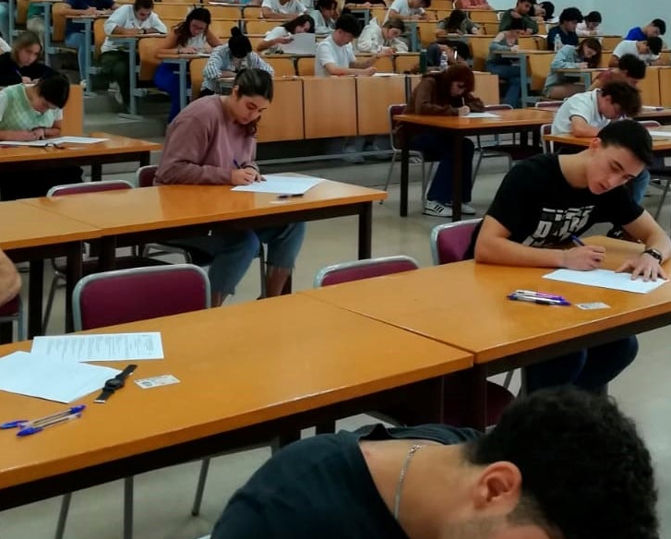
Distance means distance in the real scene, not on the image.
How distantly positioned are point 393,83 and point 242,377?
6.52m

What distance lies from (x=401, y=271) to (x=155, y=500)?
966mm

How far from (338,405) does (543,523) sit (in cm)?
119

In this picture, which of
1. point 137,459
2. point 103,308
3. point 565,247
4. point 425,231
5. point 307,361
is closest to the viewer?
point 137,459

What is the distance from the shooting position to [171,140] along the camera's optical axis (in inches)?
170

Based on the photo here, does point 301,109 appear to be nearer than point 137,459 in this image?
No

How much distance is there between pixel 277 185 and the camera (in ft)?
14.3

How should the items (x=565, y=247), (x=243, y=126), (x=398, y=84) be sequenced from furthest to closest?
(x=398, y=84), (x=243, y=126), (x=565, y=247)

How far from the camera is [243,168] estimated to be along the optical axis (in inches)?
174

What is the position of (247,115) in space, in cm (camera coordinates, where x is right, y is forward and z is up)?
(-35, 425, 61)

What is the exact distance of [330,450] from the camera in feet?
3.62

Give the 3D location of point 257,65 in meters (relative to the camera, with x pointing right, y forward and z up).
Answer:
(-0.56, 7.71, 1.47)

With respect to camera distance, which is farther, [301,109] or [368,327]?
[301,109]

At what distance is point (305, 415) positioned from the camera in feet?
6.65

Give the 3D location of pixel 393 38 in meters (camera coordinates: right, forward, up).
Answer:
(0.61, 11.26, 2.42)

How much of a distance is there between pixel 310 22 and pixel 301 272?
193 inches

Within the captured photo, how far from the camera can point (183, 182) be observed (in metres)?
4.30

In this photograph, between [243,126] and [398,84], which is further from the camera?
[398,84]

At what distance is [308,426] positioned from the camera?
6.80 feet

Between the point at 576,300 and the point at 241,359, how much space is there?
3.25 ft

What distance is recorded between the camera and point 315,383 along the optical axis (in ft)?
6.79

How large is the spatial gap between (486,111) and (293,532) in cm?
713

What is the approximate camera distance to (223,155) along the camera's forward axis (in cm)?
438
